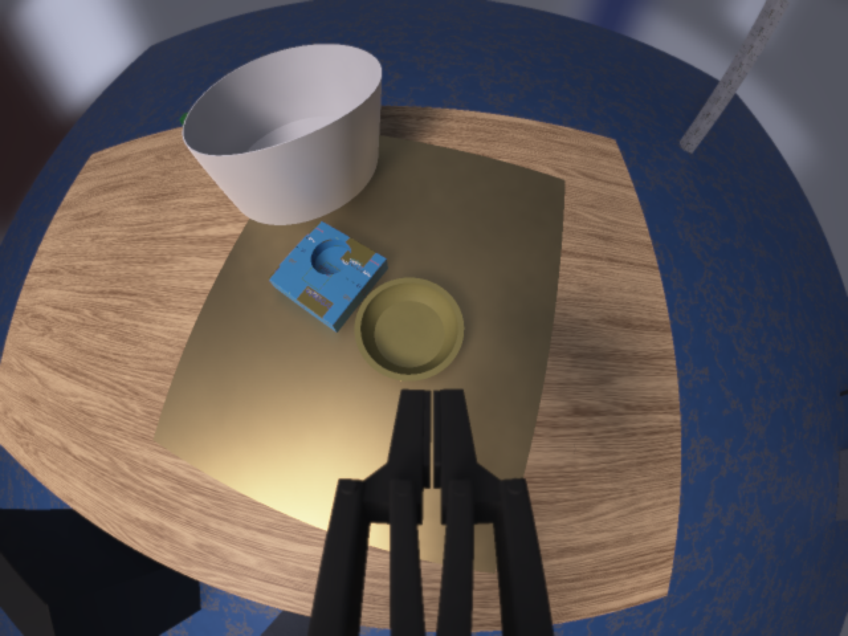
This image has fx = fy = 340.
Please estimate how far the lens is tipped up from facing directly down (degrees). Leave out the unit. 21
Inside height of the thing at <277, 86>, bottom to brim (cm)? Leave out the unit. 10.2
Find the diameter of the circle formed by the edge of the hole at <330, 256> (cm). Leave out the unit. 3.6
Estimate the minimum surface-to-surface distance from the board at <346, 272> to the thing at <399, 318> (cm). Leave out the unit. 0.9
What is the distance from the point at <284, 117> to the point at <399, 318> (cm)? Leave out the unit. 31.4
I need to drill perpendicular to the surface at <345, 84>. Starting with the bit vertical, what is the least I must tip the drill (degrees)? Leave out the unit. 84
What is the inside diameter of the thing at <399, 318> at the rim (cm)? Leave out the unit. 7.4
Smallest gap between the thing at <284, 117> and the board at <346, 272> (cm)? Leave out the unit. 1.7
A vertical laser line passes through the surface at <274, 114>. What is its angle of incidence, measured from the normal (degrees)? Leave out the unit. 84
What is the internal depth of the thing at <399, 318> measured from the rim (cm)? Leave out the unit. 1.6
